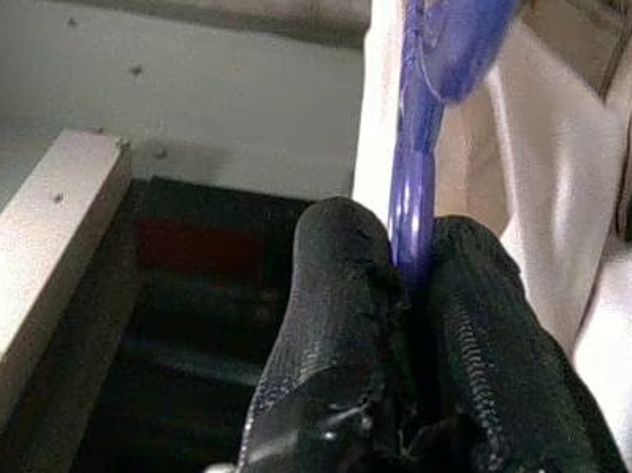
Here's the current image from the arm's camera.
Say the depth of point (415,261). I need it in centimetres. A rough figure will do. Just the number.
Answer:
8
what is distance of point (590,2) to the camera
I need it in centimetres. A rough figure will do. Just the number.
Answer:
26
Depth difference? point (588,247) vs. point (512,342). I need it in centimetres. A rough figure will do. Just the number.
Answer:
15
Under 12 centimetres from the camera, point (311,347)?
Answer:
Yes.
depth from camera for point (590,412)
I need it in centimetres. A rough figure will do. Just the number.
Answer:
6
